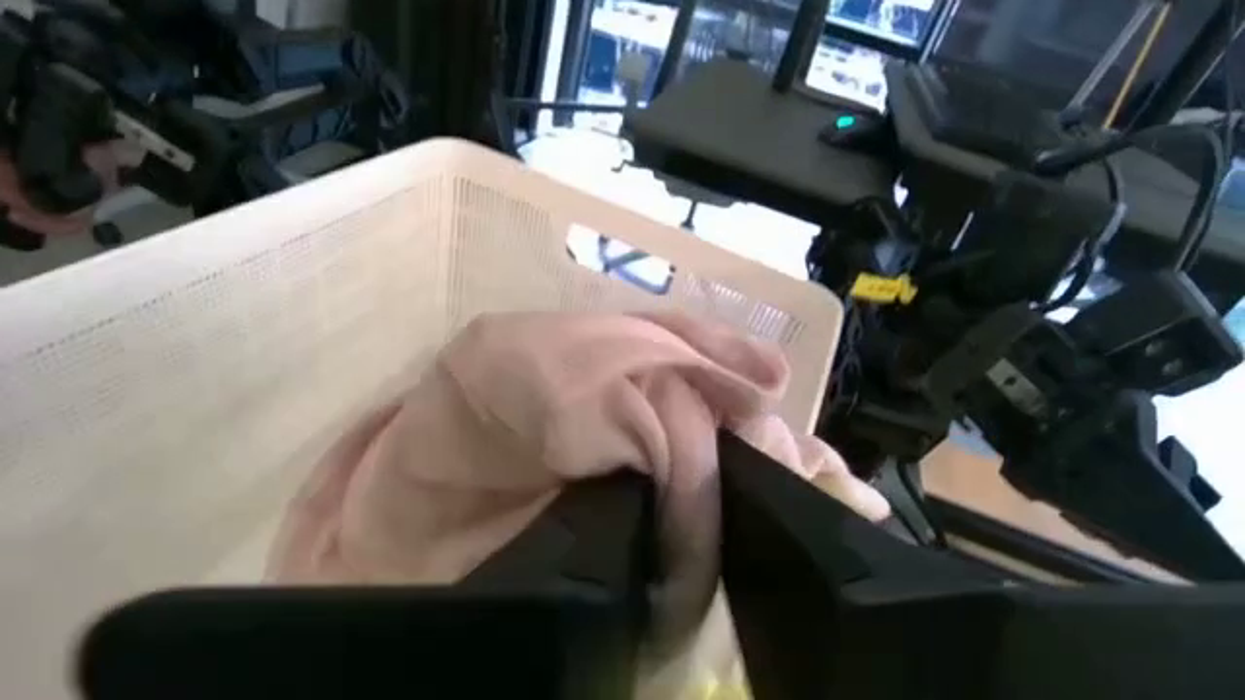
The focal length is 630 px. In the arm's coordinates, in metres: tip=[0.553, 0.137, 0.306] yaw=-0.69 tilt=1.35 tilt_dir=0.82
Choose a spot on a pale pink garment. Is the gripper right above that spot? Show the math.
Pale pink garment: at (559, 397)
Spot straight below the gripper: (682, 458)
Gap right in the picture: about -0.023 m
Gap up in the picture: about -0.006 m (measured parallel to the ground, though from here the point appears above the landing spot)
Picture right, in the arm's axes = (cos(yaw), sin(yaw)) = (cos(-0.69), sin(-0.69)) = (0.771, -0.637)
Picture up, in the arm's axes = (-sin(yaw), cos(yaw)) = (0.637, 0.771)
Move = gap right * picture right + gap up * picture up = -0.023 * (0.771, -0.637) + (-0.006) * (0.637, 0.771) = (-0.022, 0.010) m
New position = tip + move = (0.553, 0.137) + (-0.022, 0.010) = (0.531, 0.147) m
Distance to move = sqrt((-0.022)^2 + 0.010^2) = 0.024 m
Lined up (within 0.02 m)? 0.024 >= 0.02, so no
